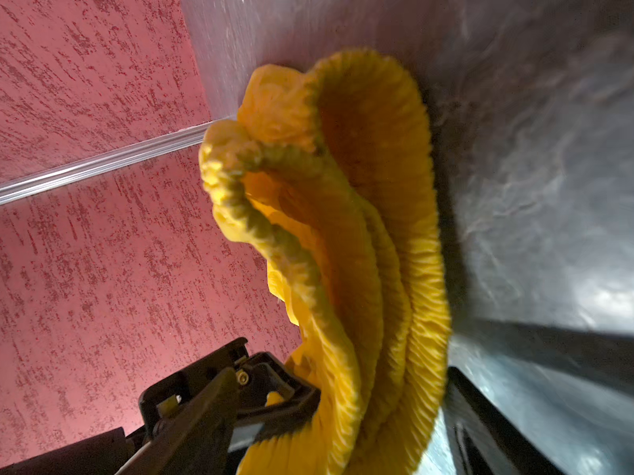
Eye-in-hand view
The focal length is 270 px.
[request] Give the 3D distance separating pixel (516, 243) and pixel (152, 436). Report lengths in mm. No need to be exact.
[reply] 216
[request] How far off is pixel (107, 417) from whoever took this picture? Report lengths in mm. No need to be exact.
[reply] 733
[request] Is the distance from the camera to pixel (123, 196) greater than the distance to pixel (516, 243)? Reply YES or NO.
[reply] YES
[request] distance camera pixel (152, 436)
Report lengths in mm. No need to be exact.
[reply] 172
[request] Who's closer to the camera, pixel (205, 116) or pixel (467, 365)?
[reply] pixel (467, 365)
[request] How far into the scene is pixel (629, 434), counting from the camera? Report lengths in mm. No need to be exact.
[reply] 56
